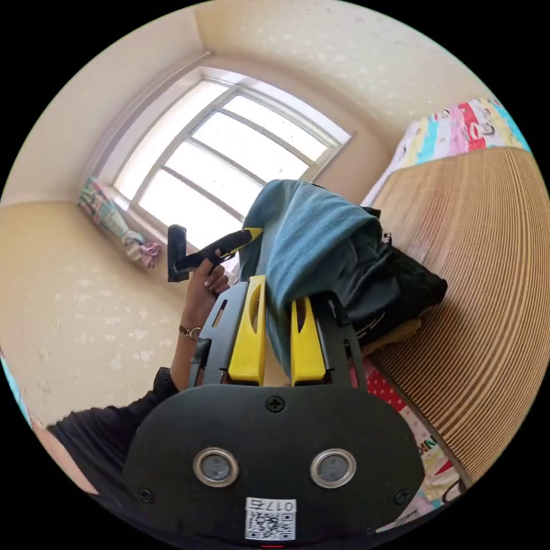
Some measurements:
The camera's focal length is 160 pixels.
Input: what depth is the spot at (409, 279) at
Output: It's 10 in away.
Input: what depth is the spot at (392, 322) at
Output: It's 11 in away.
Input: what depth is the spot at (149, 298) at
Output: It's 39 in away.
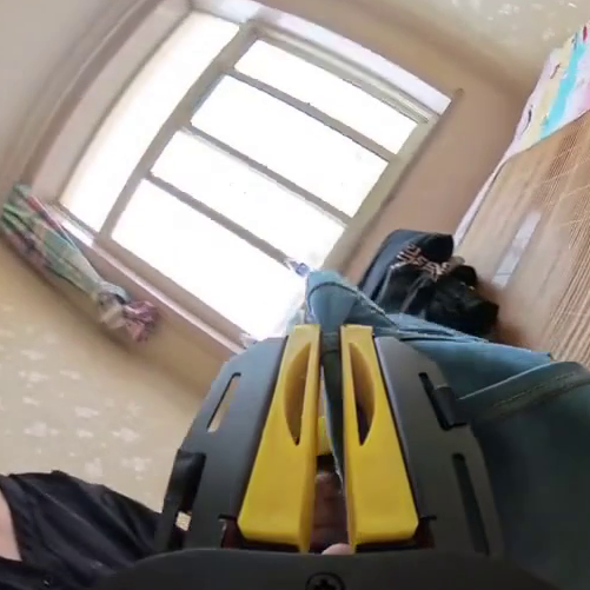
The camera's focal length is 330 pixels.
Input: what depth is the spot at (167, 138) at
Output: It's 76 in away.
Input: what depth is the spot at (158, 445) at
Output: It's 45 in away.
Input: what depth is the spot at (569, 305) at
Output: It's 15 in away.
